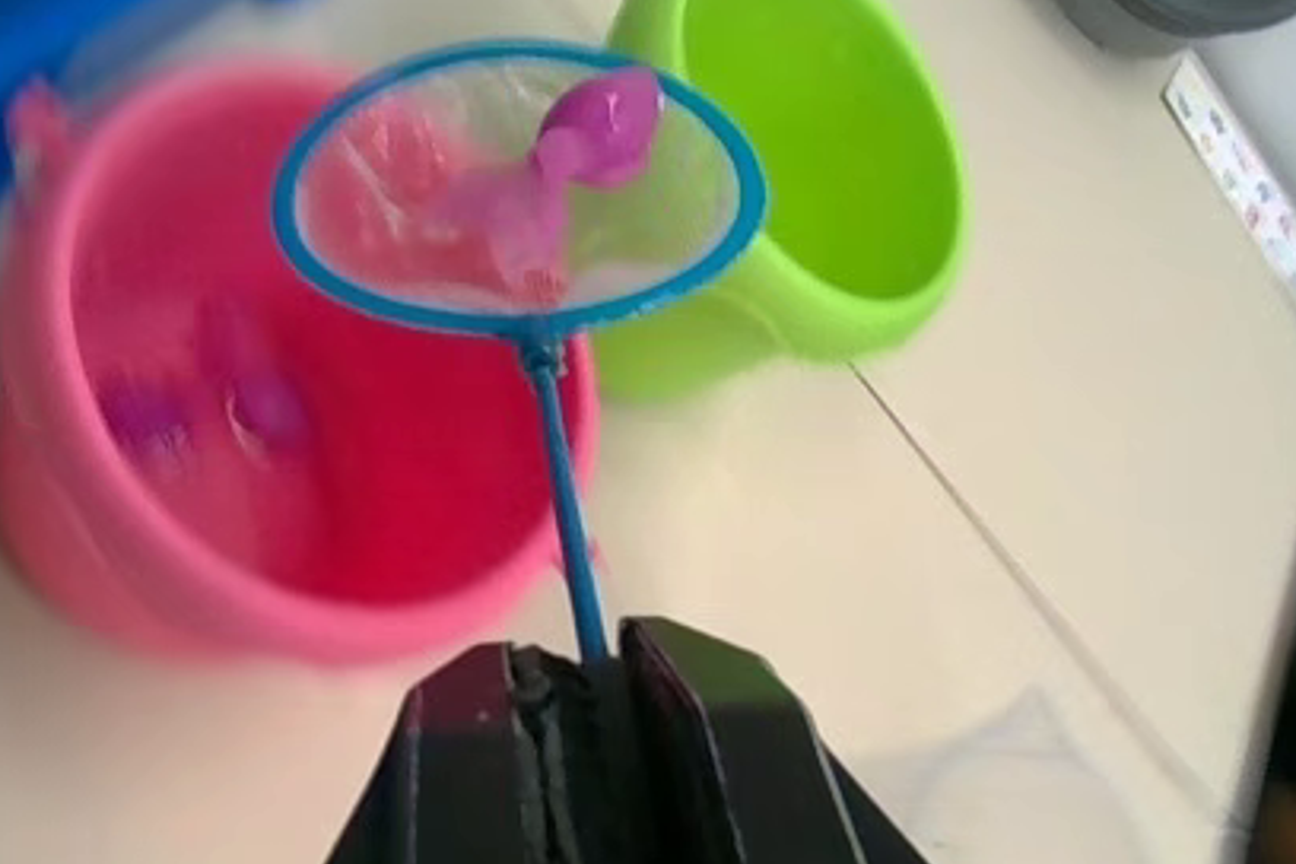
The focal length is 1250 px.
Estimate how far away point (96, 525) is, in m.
0.213
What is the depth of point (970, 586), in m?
0.474
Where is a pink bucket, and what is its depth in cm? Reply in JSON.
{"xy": [376, 541], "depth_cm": 29.3}
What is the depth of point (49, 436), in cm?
20.9
